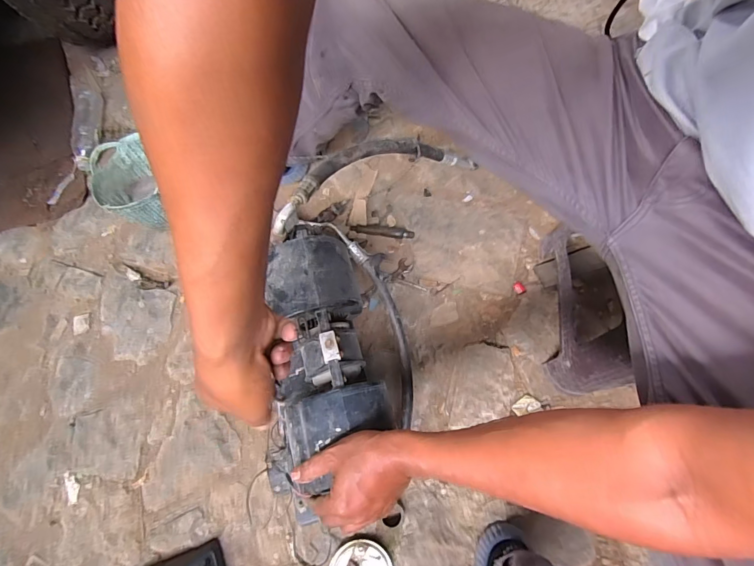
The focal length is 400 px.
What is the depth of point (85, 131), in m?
0.91
